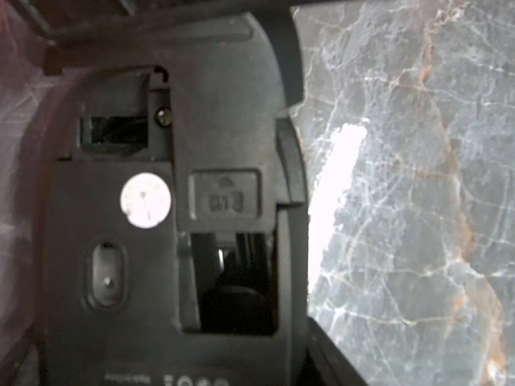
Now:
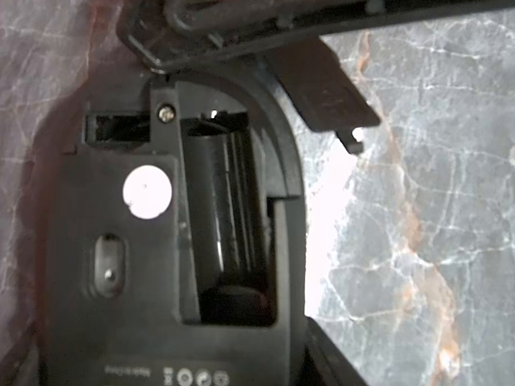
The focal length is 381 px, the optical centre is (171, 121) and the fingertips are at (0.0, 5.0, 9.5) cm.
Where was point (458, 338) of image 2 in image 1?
[505, 349]
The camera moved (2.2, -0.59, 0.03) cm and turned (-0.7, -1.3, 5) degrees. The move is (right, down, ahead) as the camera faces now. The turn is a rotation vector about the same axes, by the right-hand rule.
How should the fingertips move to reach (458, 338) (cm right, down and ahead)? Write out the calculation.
Same point in image 1: (505, 349)
Lens distortion: small
Corrected for the turn = (505, 349) rotated by (0.7, 1.3, -5) degrees = (537, 317)
Disparity in x = 537 − 458 = 79 px
Pixels from centre = 537 − 171 = 366 px
Depth = (focal length × move right − pixels from centre × move ahead) / disparity = (381 × 2.2 − 366 × 0.03) / 79 = (838.2 − 10.98) / 79 = 827.22 / 79 = 10.5 cm
Right of the camera ≈ 8.0 cm
Down from the camera ≈ 5.6 cm
From the fingertips = (right, down, depth) − fingertips = (8.0, 5.6, 10.5) − (0.0, 5.0, 9.5) = (8.0, 0.6, 1.0) cm
Is that point where the fingertips would close? no
